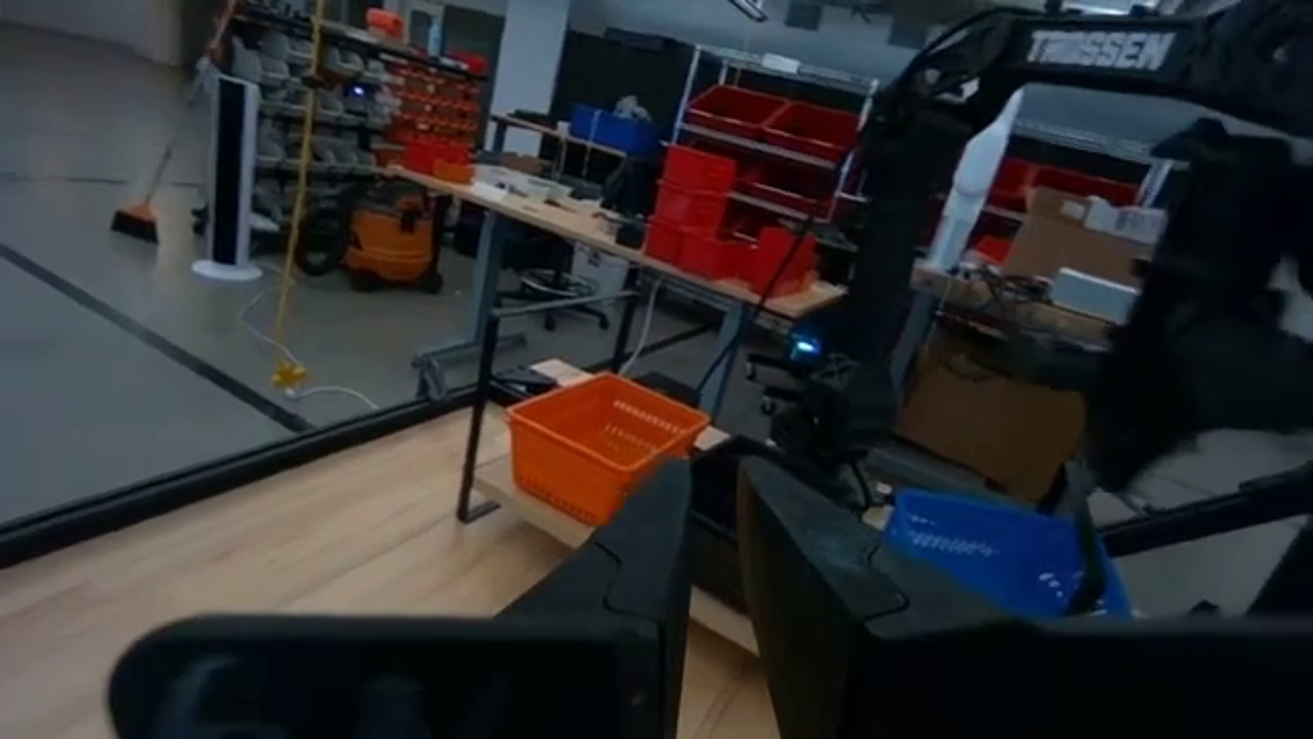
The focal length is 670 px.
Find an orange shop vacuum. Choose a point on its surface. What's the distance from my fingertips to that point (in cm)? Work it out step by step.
Where the fingertips would meet: at (722, 491), depth ~ 11.0 cm
Orange shop vacuum: at (372, 232), depth ~ 352.3 cm
Forward = object depth - fingertip depth = 352.3 - 11.0 = 341.3 cm
Right of the fingertips ~ -154.7 cm
Down from the fingertips ~ -77.7 cm
Distance = sqrt(forward**2 + right**2 + down**2) = sqrt(341.3**2 + (-154.7)**2 + (-77.7)**2) = 382.7 cm
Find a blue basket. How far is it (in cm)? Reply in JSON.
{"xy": [1006, 547], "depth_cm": 51.6}
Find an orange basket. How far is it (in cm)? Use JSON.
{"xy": [600, 430], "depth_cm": 62.0}
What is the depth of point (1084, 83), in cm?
42.2
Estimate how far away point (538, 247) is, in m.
4.078
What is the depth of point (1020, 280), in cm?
212.0
